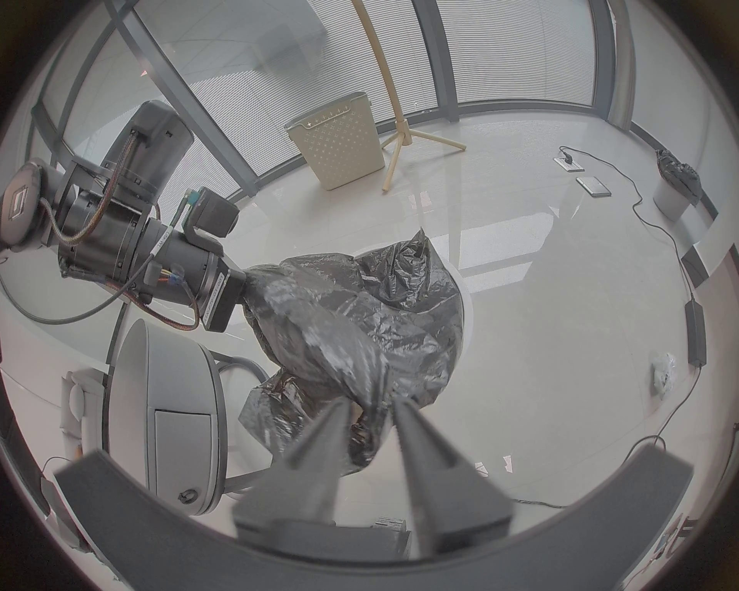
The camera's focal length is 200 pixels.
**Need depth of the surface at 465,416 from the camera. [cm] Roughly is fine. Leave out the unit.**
35

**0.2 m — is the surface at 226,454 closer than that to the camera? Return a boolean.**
false

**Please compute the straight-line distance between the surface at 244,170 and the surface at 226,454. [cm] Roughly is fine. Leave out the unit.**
163

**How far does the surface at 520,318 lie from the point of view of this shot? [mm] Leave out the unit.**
397

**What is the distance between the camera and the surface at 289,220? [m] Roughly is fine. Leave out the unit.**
0.91

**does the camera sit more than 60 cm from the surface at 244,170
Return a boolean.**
true

